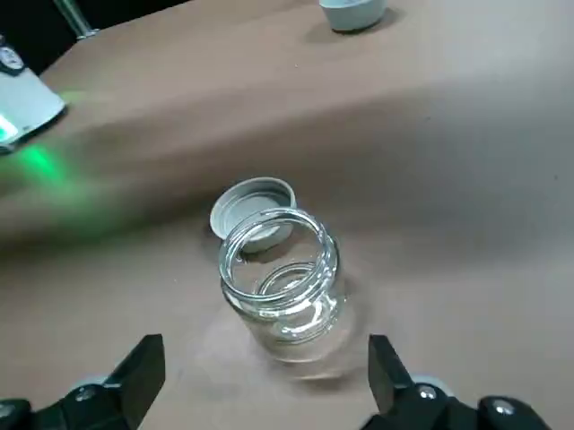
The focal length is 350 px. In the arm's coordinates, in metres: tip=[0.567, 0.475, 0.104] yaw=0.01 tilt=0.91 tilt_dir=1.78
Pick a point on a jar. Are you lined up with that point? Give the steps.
Jar: at (272, 305)
Spot straight below the gripper: (313, 403)
Gap right in the image ~ -0.014 m
Gap up in the image ~ 0.045 m
Image right, in the arm's axes = (cos(yaw), sin(yaw)) = (cos(0.01), sin(0.01)) = (1.000, 0.010)
Image up, in the arm's axes = (-sin(yaw), cos(yaw)) = (-0.010, 1.000)
Move = gap right * image right + gap up * image up = -0.014 * (1.000, 0.010) + 0.045 * (-0.010, 1.000) = (-0.014, 0.045) m
Goal = tip + move = (0.567, 0.475) + (-0.014, 0.045) = (0.553, 0.520) m
Length of the move = sqrt((-0.014)**2 + 0.045**2) = 0.047 m
Lined up (within 0.02 m)? 0.047 >= 0.02, so no
